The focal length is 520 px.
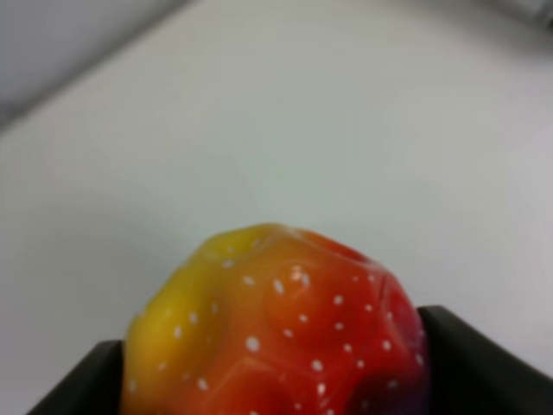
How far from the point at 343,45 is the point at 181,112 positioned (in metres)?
0.086

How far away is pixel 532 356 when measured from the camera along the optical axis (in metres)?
0.225

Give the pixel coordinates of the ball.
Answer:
(276, 332)

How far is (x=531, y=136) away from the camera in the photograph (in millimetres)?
236

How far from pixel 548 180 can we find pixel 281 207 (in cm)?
11.8

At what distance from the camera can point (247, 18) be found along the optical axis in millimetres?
264

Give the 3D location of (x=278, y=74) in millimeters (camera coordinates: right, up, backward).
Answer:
(1, 63, -257)

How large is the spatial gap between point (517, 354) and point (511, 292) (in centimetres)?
2.6

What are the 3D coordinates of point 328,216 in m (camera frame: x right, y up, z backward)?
(0.025, -0.006, -0.245)

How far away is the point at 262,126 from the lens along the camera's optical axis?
255 mm

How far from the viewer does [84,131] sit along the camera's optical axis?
0.269 meters

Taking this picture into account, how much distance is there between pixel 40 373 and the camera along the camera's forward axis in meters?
0.256

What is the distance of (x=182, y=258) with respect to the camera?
253mm

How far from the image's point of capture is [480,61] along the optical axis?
243mm
